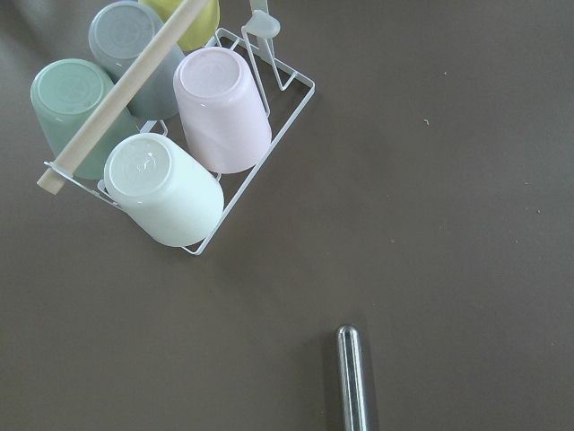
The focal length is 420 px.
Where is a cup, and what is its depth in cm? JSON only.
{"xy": [156, 181], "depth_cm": 28.6}
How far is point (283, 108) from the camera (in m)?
0.471
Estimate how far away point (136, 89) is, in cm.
30.0
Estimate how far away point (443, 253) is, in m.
0.433
